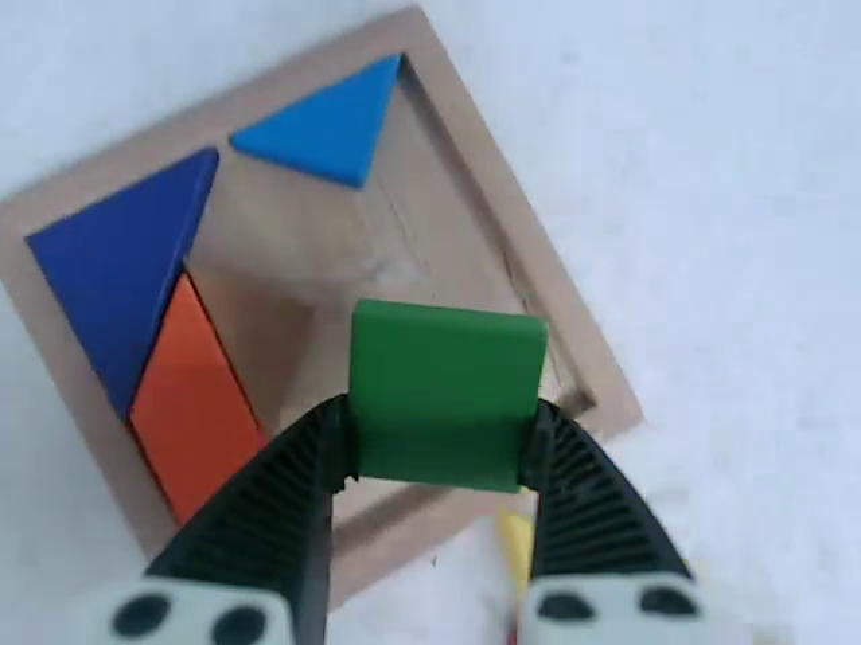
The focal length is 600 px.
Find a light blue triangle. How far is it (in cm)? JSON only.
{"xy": [323, 121], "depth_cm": 15.2}
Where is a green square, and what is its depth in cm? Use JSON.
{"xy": [444, 391], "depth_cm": 11.6}
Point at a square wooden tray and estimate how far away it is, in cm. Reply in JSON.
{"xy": [472, 126], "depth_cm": 15.9}
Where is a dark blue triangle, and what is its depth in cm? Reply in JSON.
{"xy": [116, 262], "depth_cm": 14.8}
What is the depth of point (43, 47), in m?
0.153
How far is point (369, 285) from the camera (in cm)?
15.8
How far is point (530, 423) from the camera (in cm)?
11.7
